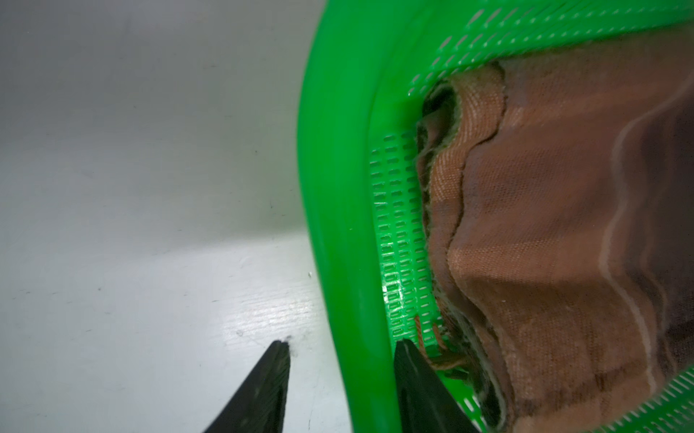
Determine the vertical component, in the gripper camera image, of the brown striped scarf at <555, 163>'s offset from the gripper's pointing line. Answer in a sentence. -> In the gripper frame, the vertical correction needed to align with the brown striped scarf at <555, 163> is 5.0 cm up.
Where's the brown striped scarf at <555, 163> relative to the claw, left or right? Answer in a sentence. -> With respect to the fingers, the brown striped scarf at <555, 163> is located on the right.
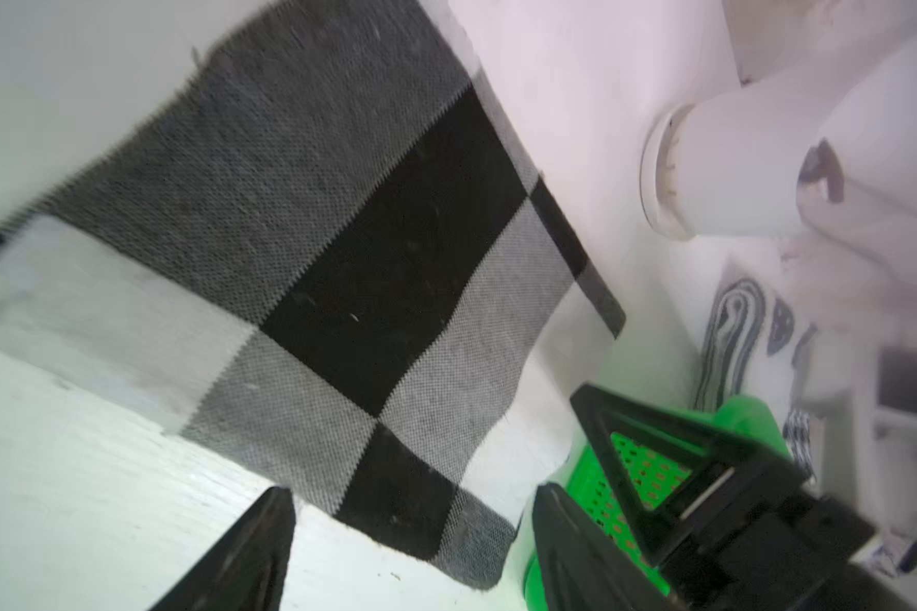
Where's the green basket at <585, 488> relative to the claw, left or right? Answer in a sentence. -> With respect to the fingers, the green basket at <585, 488> is located on the right.
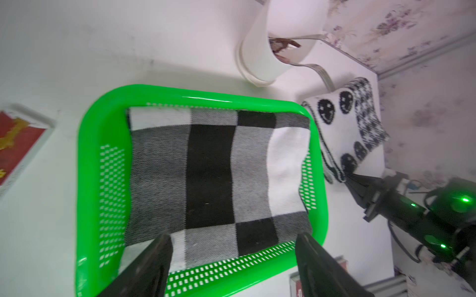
Where's the green basket at <104, 145> relative to the claw, left or right? Answer in a sentence. -> With respect to the fingers, the green basket at <104, 145> is located on the left.
